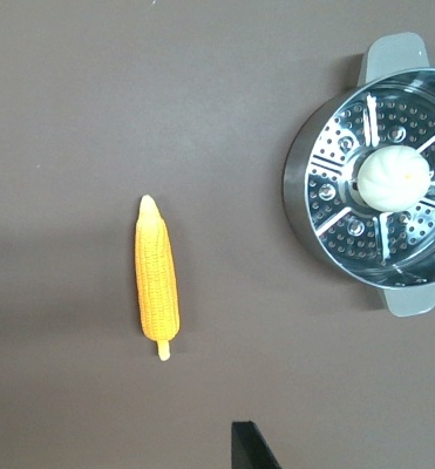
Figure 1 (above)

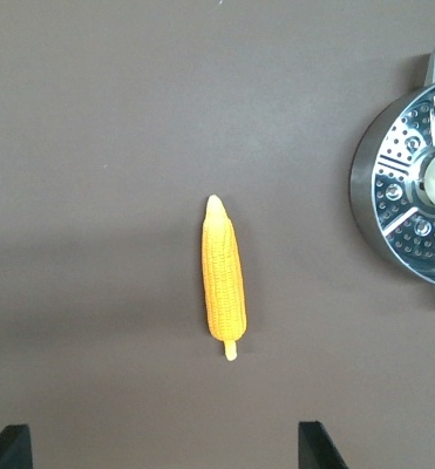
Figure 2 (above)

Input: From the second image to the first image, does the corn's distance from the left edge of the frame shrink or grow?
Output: shrink
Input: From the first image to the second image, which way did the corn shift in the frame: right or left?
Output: right
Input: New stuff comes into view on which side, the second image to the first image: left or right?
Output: right
